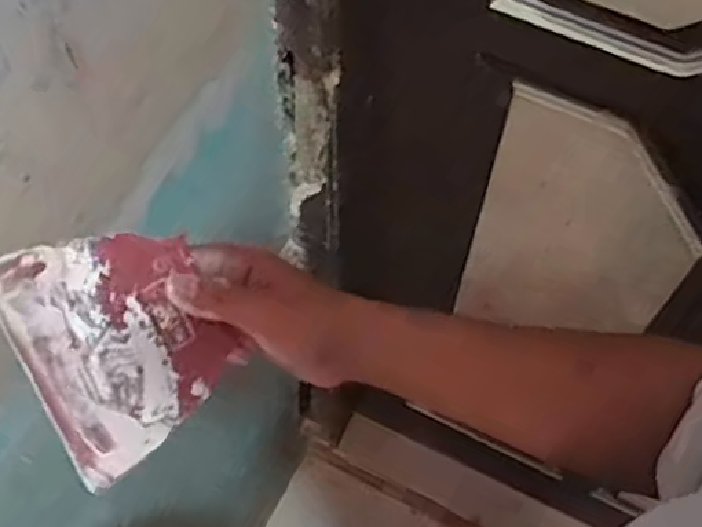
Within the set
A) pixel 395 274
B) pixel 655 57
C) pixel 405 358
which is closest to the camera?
pixel 405 358

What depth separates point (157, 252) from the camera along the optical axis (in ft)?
1.44

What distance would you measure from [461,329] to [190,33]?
0.832 feet

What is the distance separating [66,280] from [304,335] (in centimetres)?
13.2

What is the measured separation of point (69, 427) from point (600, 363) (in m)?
0.29

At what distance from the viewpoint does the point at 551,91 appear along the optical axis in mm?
664

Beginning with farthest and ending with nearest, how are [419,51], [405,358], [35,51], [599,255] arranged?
[599,255], [419,51], [405,358], [35,51]

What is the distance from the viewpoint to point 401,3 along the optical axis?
642mm

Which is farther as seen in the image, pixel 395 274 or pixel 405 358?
pixel 395 274

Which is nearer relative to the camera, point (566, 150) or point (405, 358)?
point (405, 358)

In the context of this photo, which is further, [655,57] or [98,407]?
[655,57]

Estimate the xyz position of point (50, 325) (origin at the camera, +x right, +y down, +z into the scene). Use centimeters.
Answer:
(-15.1, 3.1, 40.4)

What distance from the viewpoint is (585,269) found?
2.647ft

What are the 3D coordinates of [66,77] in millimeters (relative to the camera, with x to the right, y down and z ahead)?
(-148, -97, 424)

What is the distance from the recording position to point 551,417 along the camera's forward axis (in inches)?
18.58

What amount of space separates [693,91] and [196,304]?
1.320 ft

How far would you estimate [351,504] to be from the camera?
55.57 inches

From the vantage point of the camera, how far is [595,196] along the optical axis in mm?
735

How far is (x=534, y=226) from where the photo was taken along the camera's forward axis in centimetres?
80.1

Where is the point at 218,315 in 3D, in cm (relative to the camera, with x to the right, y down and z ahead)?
(-7.3, 2.9, 44.2)

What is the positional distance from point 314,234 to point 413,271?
0.377ft

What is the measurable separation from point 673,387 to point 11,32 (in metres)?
0.39

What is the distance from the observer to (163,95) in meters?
0.53
